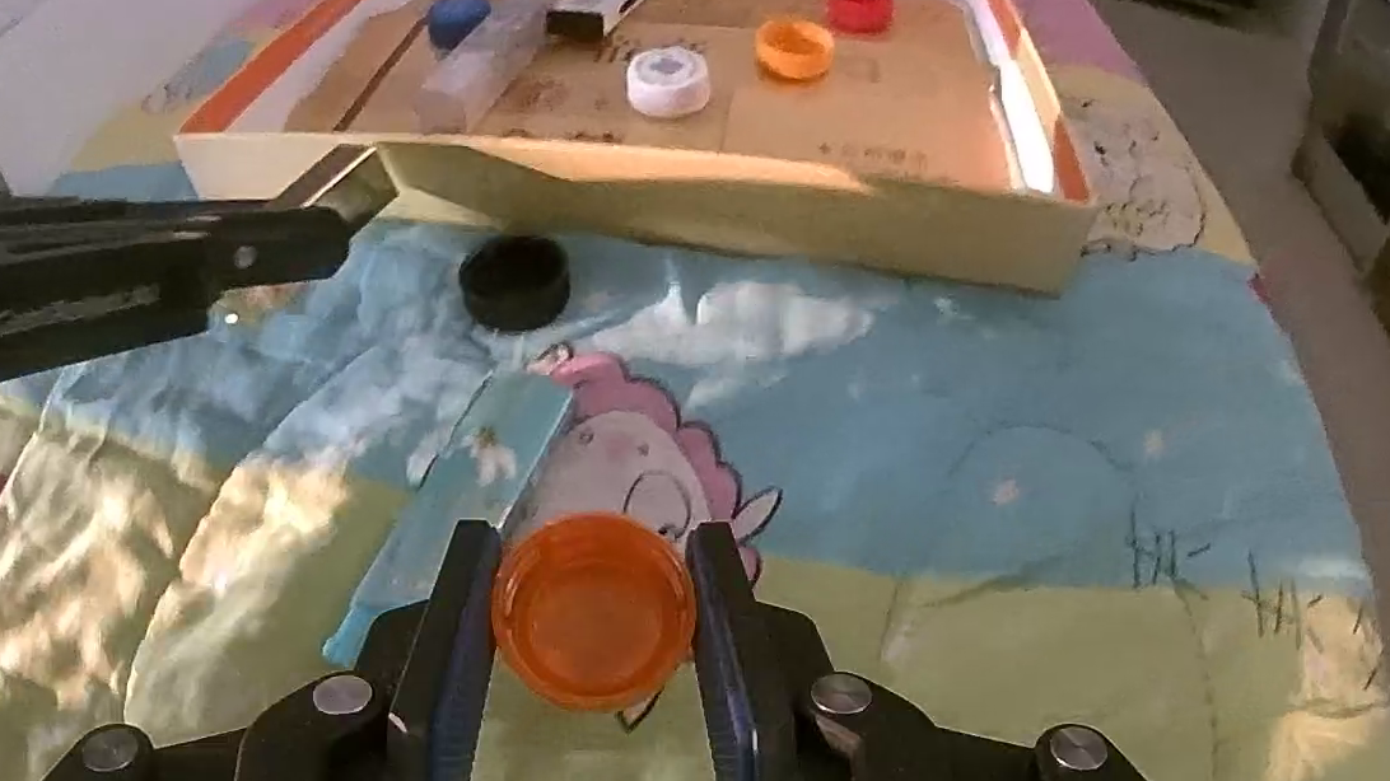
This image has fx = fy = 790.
Q1. To spot the blue cap @ 455,12 near the end of an edge-to-edge sweep of the photo, should the sweep begin at the right or left edge?
A1. Right

Q2. With a depth crop keeping only points closer than some threshold, which of the black cap @ 511,281 or the blue cap @ 455,12 could be kept while the other is removed?
A2. The black cap

